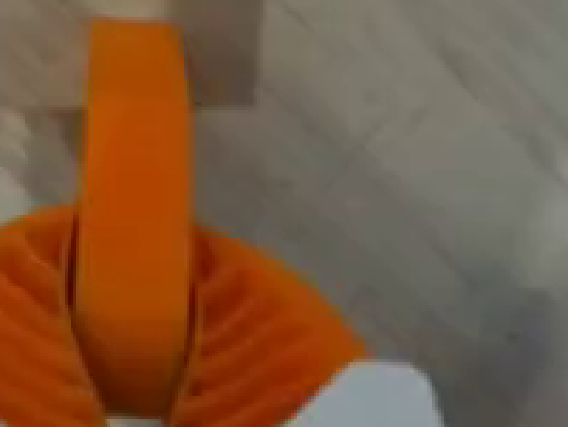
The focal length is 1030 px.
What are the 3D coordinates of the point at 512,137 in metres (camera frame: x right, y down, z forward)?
(0.052, -0.018, 0.252)

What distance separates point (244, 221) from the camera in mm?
256

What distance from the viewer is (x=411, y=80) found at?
24.3 centimetres

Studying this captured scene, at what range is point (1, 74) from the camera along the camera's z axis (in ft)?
0.761

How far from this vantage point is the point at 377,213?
258 mm

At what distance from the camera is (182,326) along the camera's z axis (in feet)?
0.573

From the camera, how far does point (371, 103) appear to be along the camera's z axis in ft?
0.801

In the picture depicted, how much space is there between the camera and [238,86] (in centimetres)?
23.9

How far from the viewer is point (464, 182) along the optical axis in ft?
0.843

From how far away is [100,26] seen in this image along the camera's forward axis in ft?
0.729

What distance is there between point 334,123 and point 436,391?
0.085 metres

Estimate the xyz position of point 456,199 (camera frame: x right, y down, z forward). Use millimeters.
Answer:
(40, -3, 259)

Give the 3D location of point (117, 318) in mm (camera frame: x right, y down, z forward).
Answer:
(-28, 18, 172)
